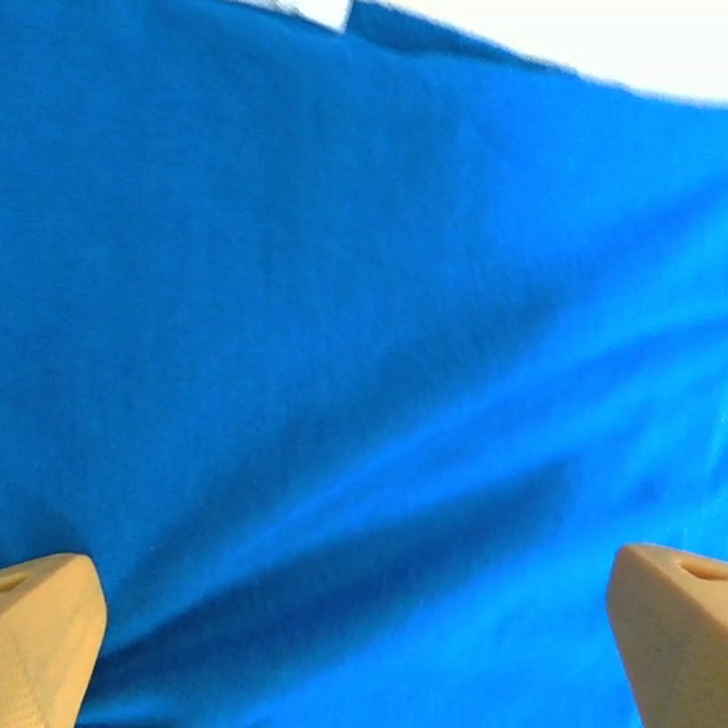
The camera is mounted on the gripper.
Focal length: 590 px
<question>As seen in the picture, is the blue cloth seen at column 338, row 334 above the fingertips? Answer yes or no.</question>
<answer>Yes</answer>
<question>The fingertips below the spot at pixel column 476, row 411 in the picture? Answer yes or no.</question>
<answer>Yes</answer>
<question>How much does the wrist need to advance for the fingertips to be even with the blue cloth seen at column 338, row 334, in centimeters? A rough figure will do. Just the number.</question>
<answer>4</answer>
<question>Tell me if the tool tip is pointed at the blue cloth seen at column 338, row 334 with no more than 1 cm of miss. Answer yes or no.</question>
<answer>No</answer>
